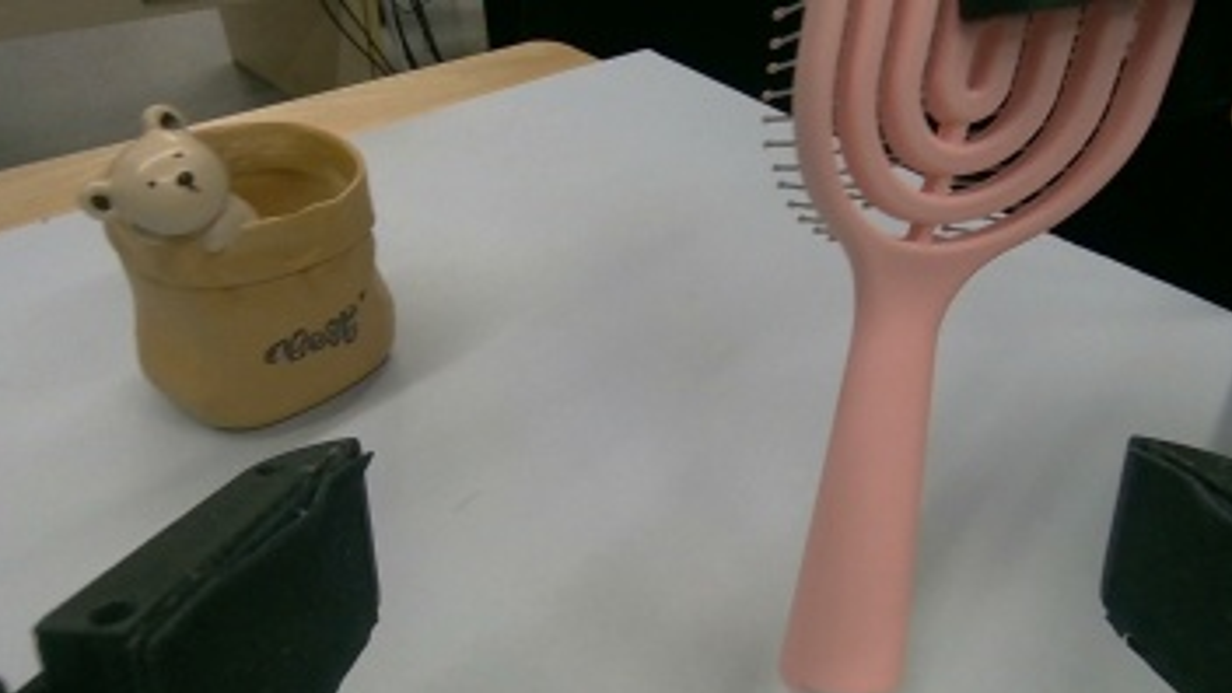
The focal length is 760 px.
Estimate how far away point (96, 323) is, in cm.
29.3
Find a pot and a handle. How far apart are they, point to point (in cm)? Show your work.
Pot: pixel (253, 264), depth ≈ 22.5 cm
Handle: pixel (869, 491), depth ≈ 17.4 cm
Difference across the image ≈ 18.0 cm
Depth difference = 22.5 − 17.4 = 5.1 cm
Distance = √(difference across the image² + depth difference²) = √(18.0² + 5.1²) = 18.7 cm
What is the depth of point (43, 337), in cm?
28.4
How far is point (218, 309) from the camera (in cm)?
23.0
